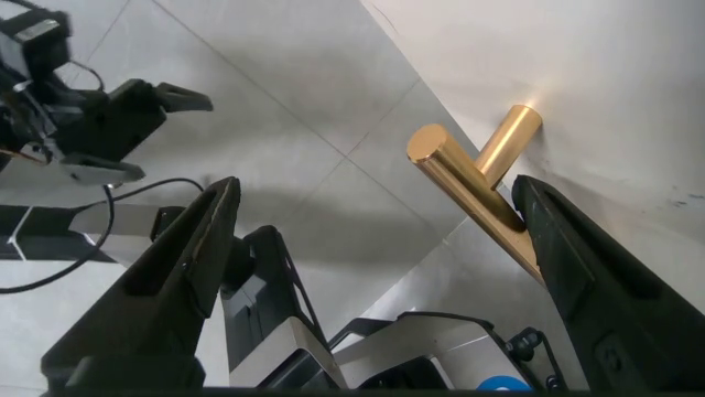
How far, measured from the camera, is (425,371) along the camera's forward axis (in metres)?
0.56

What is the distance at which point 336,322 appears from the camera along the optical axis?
0.96 m

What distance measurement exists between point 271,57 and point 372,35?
0.16 metres

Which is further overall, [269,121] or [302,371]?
[269,121]

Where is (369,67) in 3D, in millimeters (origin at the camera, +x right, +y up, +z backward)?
(31, 209, -576)

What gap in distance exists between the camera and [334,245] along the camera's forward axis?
79.5 cm

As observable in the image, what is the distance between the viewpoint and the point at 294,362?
1.394 ft

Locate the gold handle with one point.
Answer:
[468, 181]

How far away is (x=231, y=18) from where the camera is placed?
48.0cm

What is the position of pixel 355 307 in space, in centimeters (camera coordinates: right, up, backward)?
(1.2, -28.8, -94.6)

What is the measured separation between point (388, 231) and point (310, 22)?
0.47 m

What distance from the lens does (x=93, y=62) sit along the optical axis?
469 mm

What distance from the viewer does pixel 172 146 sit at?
56.5 cm

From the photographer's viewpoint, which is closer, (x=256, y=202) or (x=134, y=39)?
(x=134, y=39)

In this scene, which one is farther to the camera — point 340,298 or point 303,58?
point 340,298

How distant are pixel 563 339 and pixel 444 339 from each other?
10.18 inches

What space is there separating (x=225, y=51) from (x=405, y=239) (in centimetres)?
55.9

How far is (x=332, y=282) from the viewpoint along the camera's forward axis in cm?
86.4
